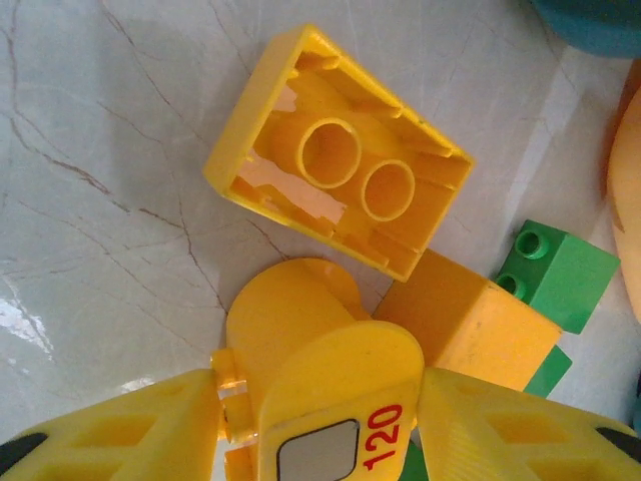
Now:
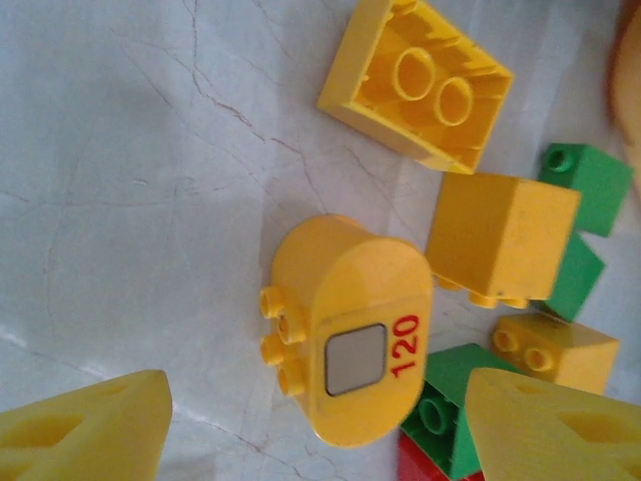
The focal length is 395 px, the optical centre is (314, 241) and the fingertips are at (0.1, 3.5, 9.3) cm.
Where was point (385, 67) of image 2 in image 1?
[289, 140]
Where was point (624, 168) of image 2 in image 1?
[608, 259]
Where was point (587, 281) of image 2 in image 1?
[553, 382]
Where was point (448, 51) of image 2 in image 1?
[388, 121]
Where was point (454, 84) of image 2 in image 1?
[389, 168]
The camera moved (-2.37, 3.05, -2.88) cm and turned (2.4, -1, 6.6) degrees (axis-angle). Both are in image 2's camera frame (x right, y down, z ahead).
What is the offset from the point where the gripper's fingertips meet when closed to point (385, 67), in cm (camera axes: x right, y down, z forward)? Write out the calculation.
Same point in image 1: (289, 140)
Lens distortion: small
With the camera's turn undone = (289, 140) rotated by (-2.4, 1, -6.6) degrees = (286, 161)
Disparity in x = 286 − 385 = -99 px
Pixels from centre = 286 − 314 = -28 px
Depth = (focal length × move right − pixels from centre × move ahead) ÷ disparity = (395 × (-2.37) − (-28) × (-2.88)) ÷ (-99) = (-936.15 − 80.64) ÷ (-99) = -1016.79 ÷ (-99) = 10.3 cm
Right of the camera = (x − centre x) × depth ÷ focal length = (385 − 314) × 10.3 ÷ 395 = 1.9 cm
Down from the camera = (y − centre y) × depth ÷ focal length = (67 − 241) × 10.3 ÷ 395 = -4.5 cm
From the fingertips = (right, down, depth) − fingertips = (1.9, -4.5, 10.3) − (0.1, 3.5, 9.3) = (1.8, -8.0, 1.0) cm
Between the fingers? no
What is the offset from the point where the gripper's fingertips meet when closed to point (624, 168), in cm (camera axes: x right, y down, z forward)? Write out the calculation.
Same point in image 1: (608, 259)
Lens distortion: small
With the camera's turn undone = (608, 259) rotated by (-2.4, 1, -6.6) degrees = (620, 241)
Disparity in y = 241 − 168 = 73 px
Pixels from centre = 241 − 241 = 0 px
Depth = (focal length × move down − pixels from centre × move ahead) ÷ disparity = (395 × 3.05 − 0 × (-2.88)) ÷ 73 = (1204.75 − 0) ÷ 73 = 1204.75 ÷ 73 = 16.5 cm
Right of the camera ≈ 13.2 cm
Down from the camera ≈ -3.1 cm
From the fingertips = (right, down, depth) − fingertips = (13.2, -3.1, 16.5) − (0.1, 3.5, 9.3) = (13.1, -6.6, 7.2) cm
Between the fingers? no
